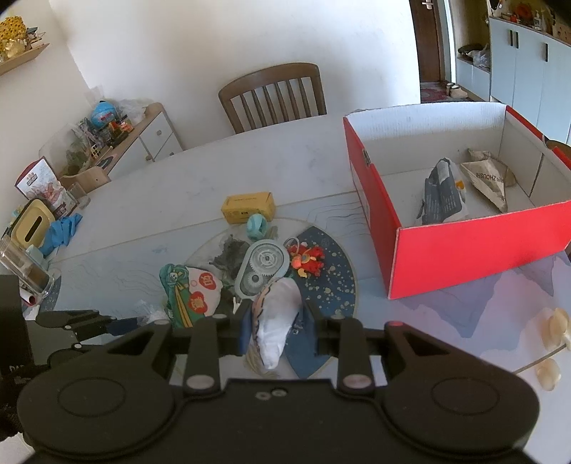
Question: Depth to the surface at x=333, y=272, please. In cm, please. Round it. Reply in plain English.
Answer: The surface at x=333, y=272 is at a depth of 30 centimeters.

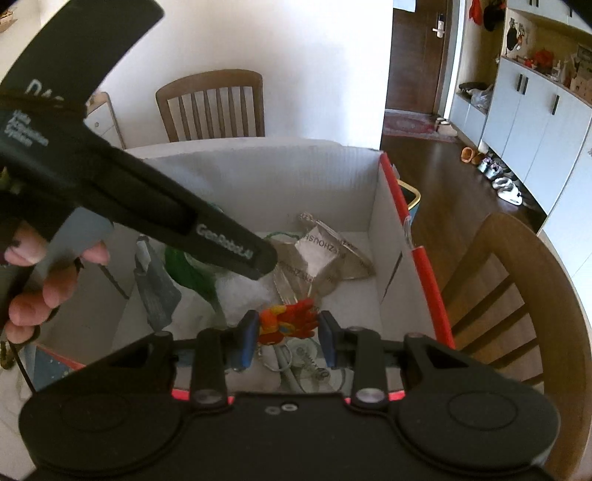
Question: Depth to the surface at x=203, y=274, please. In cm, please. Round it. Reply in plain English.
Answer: The surface at x=203, y=274 is at a depth of 25 centimeters.

